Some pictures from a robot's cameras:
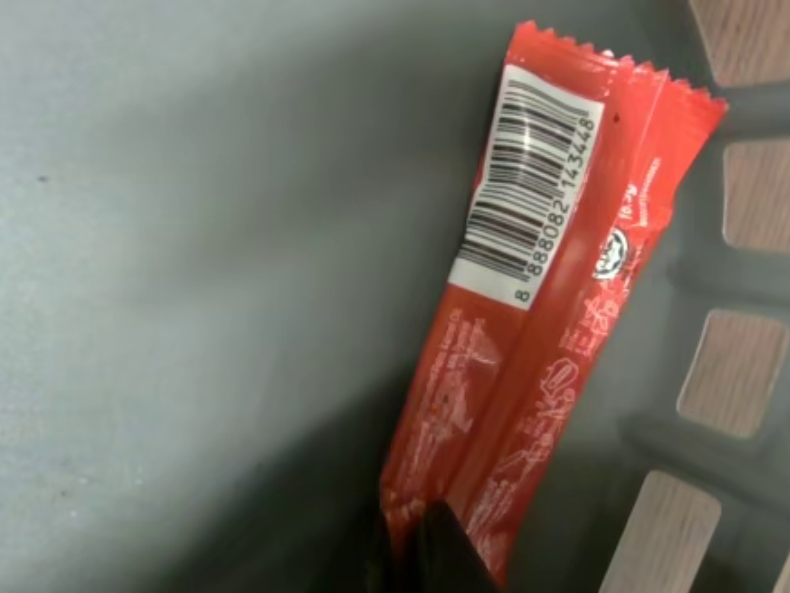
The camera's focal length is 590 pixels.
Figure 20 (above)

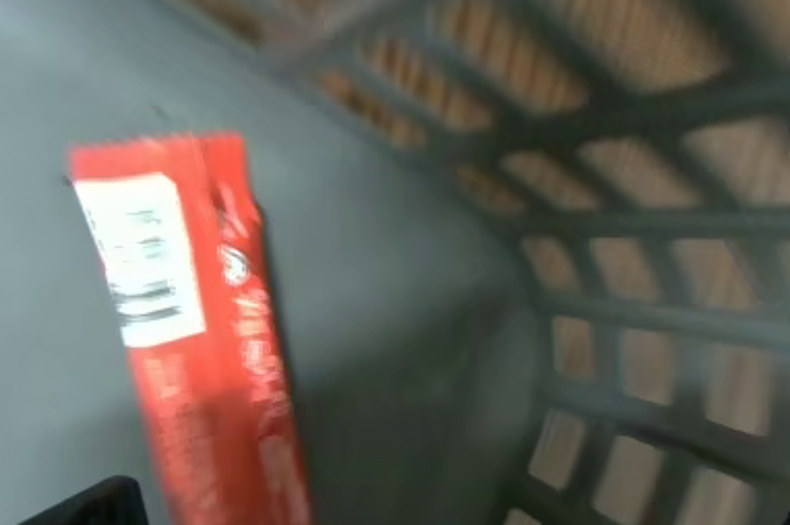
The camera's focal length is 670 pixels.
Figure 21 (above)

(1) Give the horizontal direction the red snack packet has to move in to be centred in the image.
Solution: right
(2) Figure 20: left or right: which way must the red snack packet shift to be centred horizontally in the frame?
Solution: left
